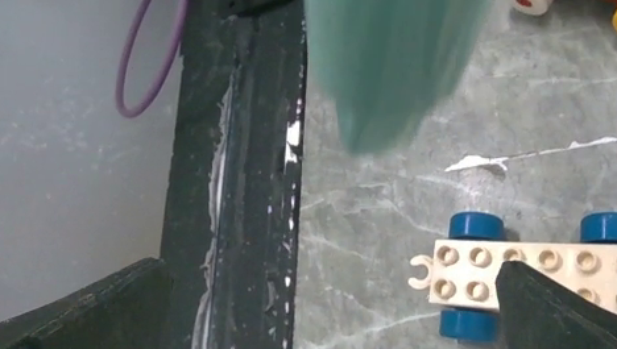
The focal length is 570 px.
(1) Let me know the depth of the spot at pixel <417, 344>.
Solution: 29.8cm
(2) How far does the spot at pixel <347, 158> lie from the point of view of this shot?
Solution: 36.4cm
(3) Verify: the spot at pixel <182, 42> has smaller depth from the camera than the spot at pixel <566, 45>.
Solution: no
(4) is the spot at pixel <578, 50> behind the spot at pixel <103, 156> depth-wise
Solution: no
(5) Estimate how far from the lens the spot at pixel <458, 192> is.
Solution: 31.3cm
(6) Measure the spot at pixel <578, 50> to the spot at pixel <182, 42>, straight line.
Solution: 32.0cm
